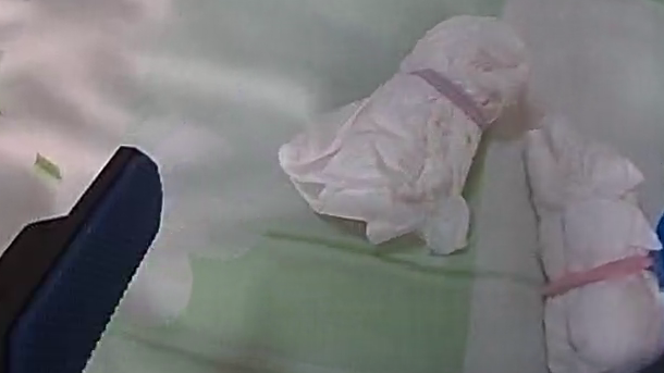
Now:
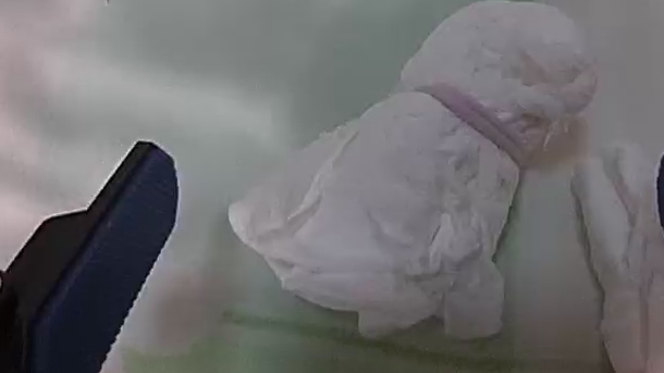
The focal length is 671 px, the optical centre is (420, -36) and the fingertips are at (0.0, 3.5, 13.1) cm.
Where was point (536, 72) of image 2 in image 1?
[492, 61]
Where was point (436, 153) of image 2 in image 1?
[422, 114]
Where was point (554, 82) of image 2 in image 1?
[505, 68]
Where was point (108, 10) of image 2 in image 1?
[179, 19]
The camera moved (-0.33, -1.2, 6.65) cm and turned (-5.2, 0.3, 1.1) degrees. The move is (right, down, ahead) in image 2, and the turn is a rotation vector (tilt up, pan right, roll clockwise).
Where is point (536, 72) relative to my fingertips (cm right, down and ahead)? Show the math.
In image 1: (492, 61)
Lens distortion: small
Corrected for the turn = (492, 61) rotated by (5.2, -0.3, -1.1) degrees = (489, -2)
Disparity in y = -2 - 72 = -74 px
Pixels from centre = -2 - (-36) = 34 px
Depth = (focal length * move down - pixels from centre * move ahead) / disparity = (671 * (-1.2) - 34 * 6.65) / (-74) = (-805.2 - 226.1) / (-74) = -1031.3 / (-74) = 13.9 cm
Right of the camera = (x - centre x) * depth / focal length = (536 - 420) * 13.9 / 671 = 2.4 cm
Down from the camera = (y - centre y) * depth / focal length = (72 - (-36)) * 13.9 / 671 = 2.2 cm
From the fingertips = (right, down, depth) - fingertips = (2.4, 2.2, 13.9) - (0.0, 3.5, 13.1) = (2.4, -1.3, 0.8) cm
Would the fingertips close on that exact spot? maybe
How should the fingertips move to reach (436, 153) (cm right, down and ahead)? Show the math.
In image 1: (422, 114)
Lens distortion: small
Corrected for the turn = (422, 114) rotated by (5.2, -0.3, -1.1) degrees = (421, 51)
Disparity in y = 51 - 153 = -102 px
Pixels from centre = 51 - (-36) = 87 px
Depth = (focal length * move down - pixels from centre * move ahead) / disparity = (671 * (-1.2) - 87 * 6.65) / (-102) = (-805.2 - 578.55) / (-102) = -1383.75 / (-102) = 13.6 cm
Right of the camera = (x - centre x) * depth / focal length = (436 - 420) * 13.6 / 671 = 0.3 cm
Down from the camera = (y - centre y) * depth / focal length = (153 - (-36)) * 13.6 / 671 = 3.8 cm
From the fingertips = (right, down, depth) - fingertips = (0.3, 3.8, 13.6) - (0.0, 3.5, 13.1) = (0.3, 0.3, 0.5) cm
Would the fingertips close on that exact spot? yes
